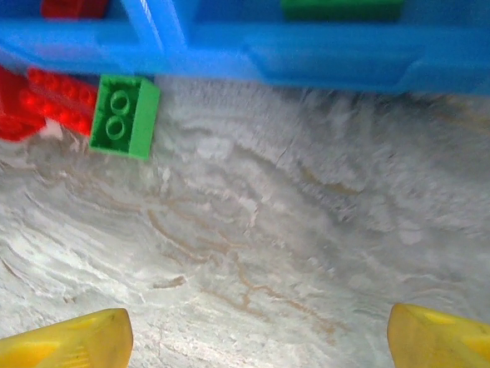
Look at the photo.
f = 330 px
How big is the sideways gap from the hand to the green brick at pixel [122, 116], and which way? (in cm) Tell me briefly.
8.5 centimeters left, approximately.
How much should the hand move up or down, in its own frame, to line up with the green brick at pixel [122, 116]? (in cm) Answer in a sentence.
Nudge it 3.2 centimeters up.
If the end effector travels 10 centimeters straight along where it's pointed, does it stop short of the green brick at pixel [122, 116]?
yes
